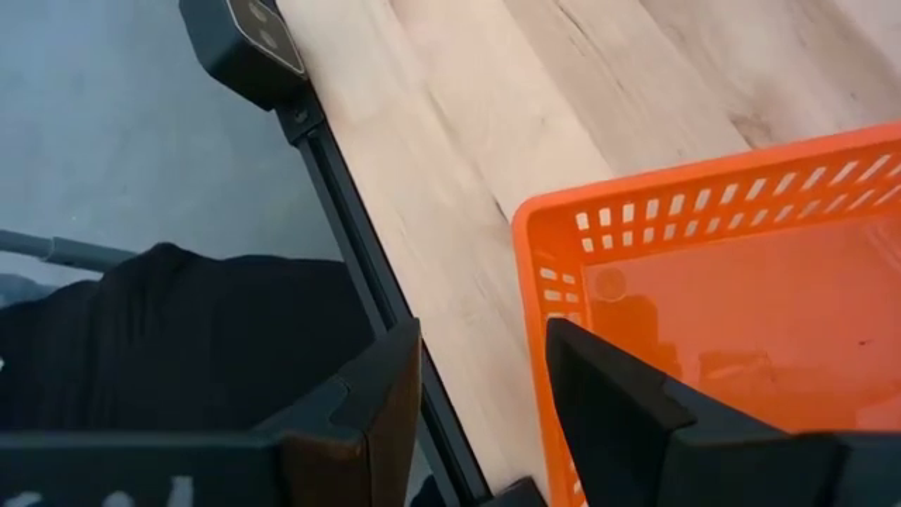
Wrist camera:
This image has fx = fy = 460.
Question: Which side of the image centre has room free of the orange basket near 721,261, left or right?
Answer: left

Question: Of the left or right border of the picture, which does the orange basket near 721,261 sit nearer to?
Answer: right

